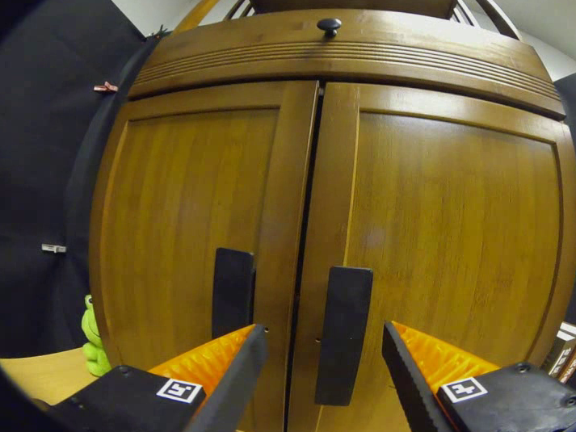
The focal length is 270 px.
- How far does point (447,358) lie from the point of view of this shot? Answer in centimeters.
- 8.5 cm
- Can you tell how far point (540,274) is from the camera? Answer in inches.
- 5.7 in
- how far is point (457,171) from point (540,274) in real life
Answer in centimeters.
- 14.1 cm
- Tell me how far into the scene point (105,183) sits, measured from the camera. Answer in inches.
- 10.4 in
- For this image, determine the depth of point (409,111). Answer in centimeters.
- 19.1 cm
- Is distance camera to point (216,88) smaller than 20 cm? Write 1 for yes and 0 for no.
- 0
